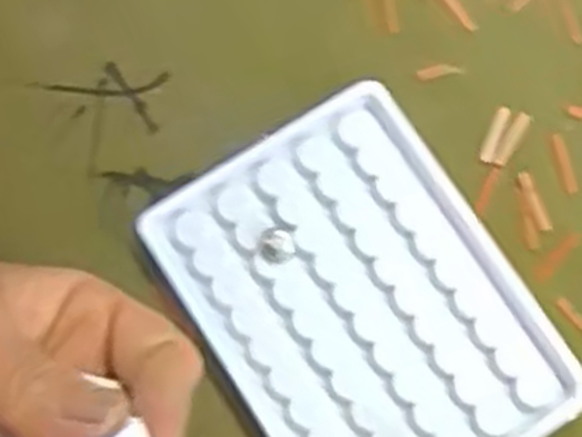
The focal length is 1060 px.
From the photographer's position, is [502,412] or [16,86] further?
[16,86]

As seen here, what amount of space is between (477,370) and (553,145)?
86mm

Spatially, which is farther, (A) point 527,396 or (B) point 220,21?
(B) point 220,21

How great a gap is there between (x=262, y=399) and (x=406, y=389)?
46 millimetres

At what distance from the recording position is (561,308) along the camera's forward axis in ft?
1.145

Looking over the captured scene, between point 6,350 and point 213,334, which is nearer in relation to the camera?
point 6,350

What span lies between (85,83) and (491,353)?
6.55 inches

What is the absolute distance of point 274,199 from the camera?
13.95 inches

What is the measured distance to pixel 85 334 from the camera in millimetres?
308

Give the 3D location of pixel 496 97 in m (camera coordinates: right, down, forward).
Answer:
(0.072, -0.042, 0.368)

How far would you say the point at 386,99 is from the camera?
0.359 meters

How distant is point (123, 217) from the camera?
0.364m

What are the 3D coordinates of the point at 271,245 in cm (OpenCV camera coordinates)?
(-0.6, 0.9, 34.6)

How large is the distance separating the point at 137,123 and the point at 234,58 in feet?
0.134

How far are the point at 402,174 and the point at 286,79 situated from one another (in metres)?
0.056

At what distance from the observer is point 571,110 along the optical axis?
0.367m

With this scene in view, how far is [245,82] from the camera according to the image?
0.376 metres

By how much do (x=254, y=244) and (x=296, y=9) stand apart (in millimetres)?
91

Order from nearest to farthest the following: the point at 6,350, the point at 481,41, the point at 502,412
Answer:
the point at 6,350 → the point at 502,412 → the point at 481,41

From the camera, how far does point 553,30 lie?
37.4 cm

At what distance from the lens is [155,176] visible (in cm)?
36.7

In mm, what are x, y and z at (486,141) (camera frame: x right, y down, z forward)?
(68, -27, 364)

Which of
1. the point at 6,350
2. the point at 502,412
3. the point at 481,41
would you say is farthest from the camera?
the point at 481,41
